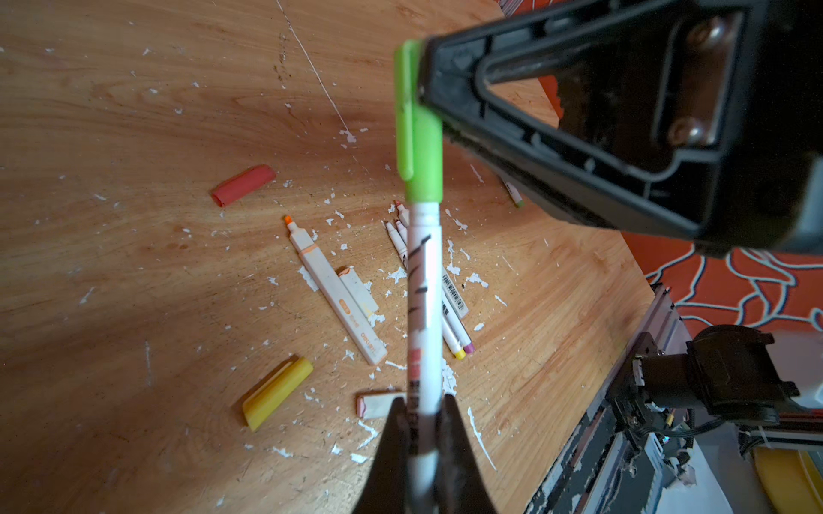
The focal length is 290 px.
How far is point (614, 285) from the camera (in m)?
0.488
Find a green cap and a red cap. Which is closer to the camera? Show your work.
Green cap: at (418, 122), depth ≈ 7.5 cm
Red cap: at (253, 179), depth ≈ 20.4 cm
Comparison: 7.5 < 20.4
Closer to the camera: green cap
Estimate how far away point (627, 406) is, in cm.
36.9
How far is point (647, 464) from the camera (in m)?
0.359
